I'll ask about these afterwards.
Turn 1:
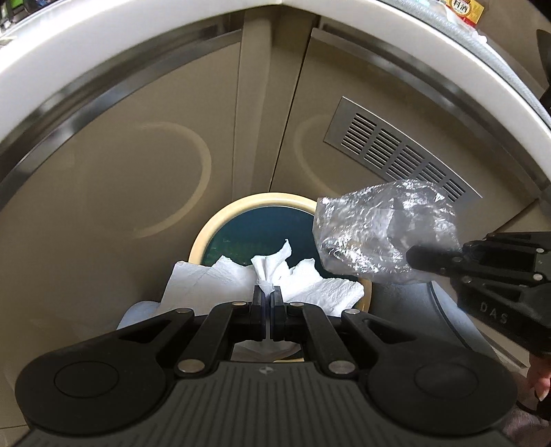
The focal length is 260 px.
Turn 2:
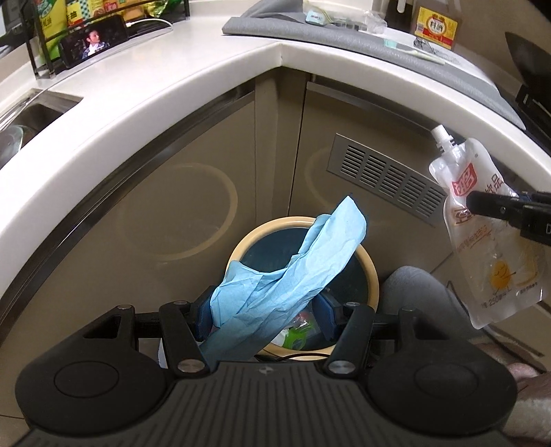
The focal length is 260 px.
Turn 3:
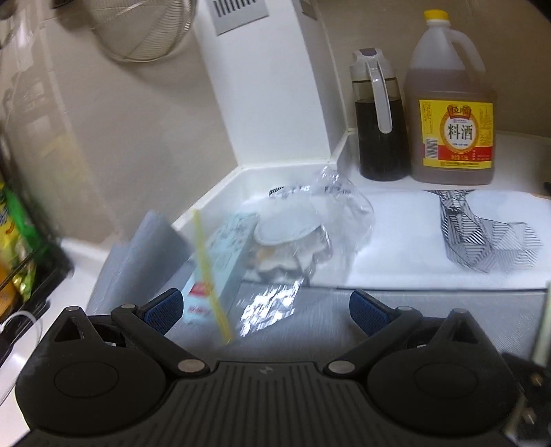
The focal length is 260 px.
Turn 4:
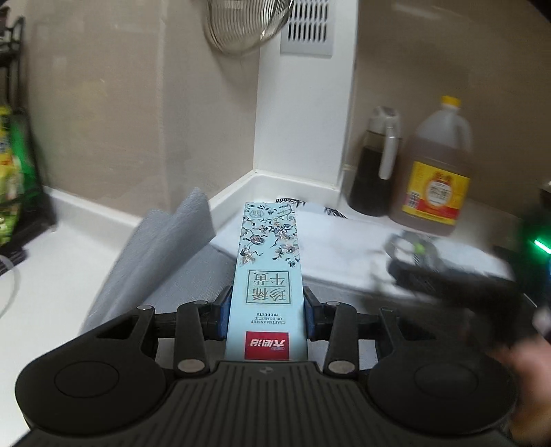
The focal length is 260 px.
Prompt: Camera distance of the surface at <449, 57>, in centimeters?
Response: around 32.9 centimeters

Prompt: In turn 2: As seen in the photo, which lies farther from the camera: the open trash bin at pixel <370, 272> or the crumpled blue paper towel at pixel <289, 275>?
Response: the open trash bin

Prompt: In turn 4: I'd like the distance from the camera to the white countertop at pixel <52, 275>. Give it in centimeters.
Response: around 25.7 centimeters

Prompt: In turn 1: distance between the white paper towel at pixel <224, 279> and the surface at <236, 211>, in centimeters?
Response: around 26.1 centimeters

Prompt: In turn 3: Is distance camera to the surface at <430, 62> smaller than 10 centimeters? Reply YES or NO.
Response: NO

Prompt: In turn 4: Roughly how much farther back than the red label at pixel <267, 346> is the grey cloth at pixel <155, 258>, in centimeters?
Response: around 12.7 centimeters

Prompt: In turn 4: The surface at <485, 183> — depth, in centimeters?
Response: around 41.7 centimeters

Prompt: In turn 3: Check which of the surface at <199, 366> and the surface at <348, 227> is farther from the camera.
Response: the surface at <348, 227>

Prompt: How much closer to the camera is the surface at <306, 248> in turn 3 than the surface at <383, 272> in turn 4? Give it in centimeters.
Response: 4.1 centimeters

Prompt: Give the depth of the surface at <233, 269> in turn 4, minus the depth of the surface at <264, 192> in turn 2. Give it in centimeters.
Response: -25.4 centimeters

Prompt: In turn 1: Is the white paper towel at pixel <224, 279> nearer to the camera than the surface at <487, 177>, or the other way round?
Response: the white paper towel at pixel <224, 279>

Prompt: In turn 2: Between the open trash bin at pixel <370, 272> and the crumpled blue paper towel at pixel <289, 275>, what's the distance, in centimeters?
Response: around 37.4 centimeters

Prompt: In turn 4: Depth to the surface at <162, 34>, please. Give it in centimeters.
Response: around 16.6 centimeters

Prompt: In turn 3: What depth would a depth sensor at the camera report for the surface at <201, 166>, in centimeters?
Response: around 32.6 centimeters

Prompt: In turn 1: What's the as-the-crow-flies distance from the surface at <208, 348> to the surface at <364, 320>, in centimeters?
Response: around 5.6 centimeters

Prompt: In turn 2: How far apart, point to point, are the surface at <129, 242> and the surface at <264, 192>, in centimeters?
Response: around 34.0 centimeters

